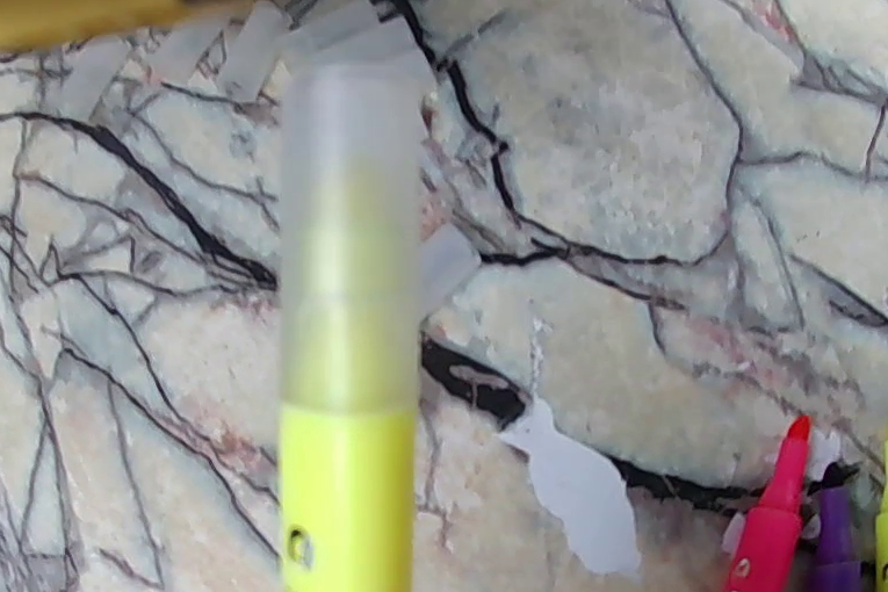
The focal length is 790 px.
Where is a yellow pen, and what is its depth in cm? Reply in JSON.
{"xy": [353, 132], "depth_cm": 7.6}
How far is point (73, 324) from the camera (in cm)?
24.9
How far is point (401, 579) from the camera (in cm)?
8.1
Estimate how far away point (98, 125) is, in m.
0.280
